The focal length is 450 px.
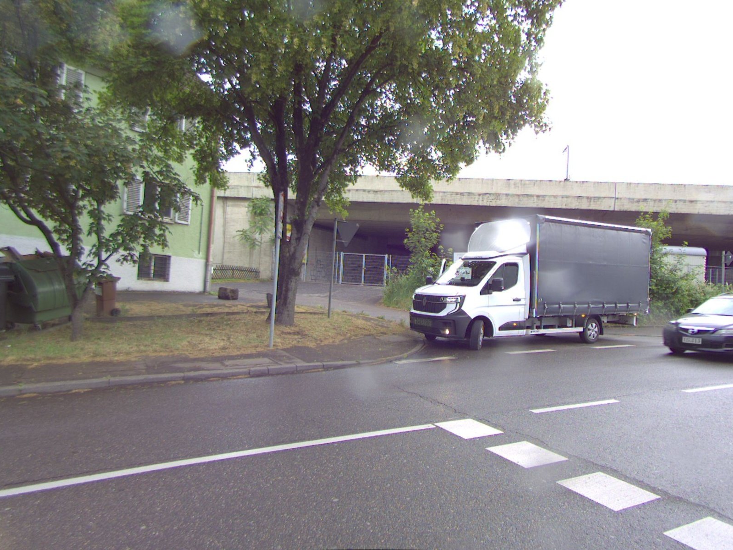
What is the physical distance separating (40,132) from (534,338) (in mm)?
11792

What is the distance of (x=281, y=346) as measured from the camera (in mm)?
9388

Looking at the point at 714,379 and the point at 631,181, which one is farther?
the point at 631,181

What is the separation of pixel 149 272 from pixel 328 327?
9.10 metres

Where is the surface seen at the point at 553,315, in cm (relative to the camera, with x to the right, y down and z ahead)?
(527, 109, 1261)

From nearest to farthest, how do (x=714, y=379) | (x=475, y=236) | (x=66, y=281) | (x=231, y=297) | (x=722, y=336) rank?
(x=714, y=379) < (x=66, y=281) < (x=722, y=336) < (x=475, y=236) < (x=231, y=297)

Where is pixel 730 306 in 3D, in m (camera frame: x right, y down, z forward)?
(9.55, 0.80, 11.67)

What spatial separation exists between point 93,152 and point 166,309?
19.9ft

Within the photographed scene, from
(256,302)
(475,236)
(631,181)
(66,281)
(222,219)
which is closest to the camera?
(66,281)

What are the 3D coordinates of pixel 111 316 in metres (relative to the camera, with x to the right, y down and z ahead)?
(-5.92, 0.93, 10.55)

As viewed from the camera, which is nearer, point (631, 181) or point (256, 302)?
point (256, 302)

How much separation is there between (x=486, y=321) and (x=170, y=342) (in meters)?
7.04

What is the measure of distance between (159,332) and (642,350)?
10878 millimetres

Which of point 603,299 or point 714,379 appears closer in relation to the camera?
point 714,379

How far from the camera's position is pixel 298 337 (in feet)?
33.4

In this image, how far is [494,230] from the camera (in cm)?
1189

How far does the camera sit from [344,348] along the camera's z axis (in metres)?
9.54

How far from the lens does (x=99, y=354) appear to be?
8046mm

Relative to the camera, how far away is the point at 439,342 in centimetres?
1117

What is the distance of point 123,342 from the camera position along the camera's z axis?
875 cm

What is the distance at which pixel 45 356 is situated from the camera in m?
7.73

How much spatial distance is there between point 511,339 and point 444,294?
8.02 feet

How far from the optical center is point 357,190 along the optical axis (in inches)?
1220
